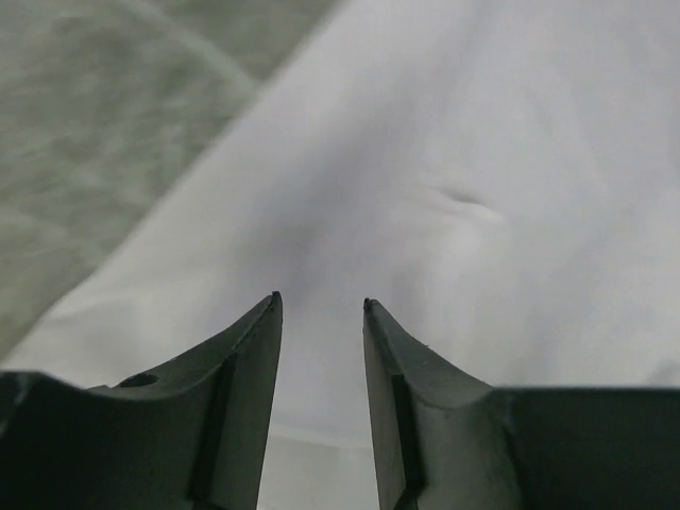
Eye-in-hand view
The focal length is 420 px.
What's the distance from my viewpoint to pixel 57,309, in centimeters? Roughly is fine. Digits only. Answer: 21
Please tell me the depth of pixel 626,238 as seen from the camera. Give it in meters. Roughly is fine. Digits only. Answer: 0.28
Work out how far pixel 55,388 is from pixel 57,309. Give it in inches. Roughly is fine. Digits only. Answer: 8
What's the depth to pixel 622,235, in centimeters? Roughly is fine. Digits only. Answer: 28
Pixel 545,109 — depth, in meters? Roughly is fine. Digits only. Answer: 0.26
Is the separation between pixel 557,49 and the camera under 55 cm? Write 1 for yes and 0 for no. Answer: 1
